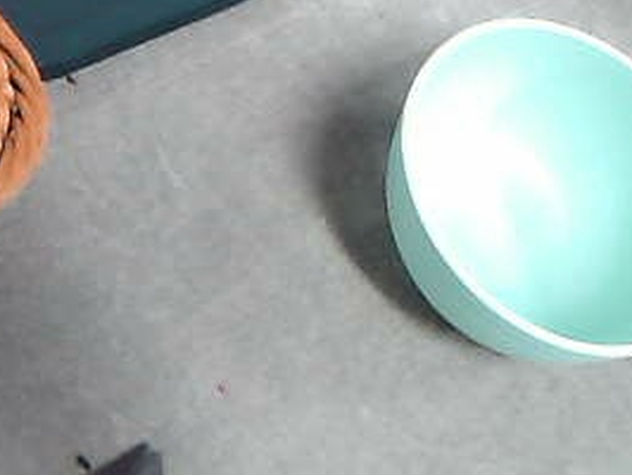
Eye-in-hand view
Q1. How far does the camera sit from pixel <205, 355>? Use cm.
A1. 33.2 centimeters

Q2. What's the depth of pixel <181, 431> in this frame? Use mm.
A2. 320 millimeters

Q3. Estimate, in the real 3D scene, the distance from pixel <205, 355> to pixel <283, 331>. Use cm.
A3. 2.6 centimeters

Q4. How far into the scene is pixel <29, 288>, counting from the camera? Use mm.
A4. 324 millimeters

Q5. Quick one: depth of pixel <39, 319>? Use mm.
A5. 321 millimeters

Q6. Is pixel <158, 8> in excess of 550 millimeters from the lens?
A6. No

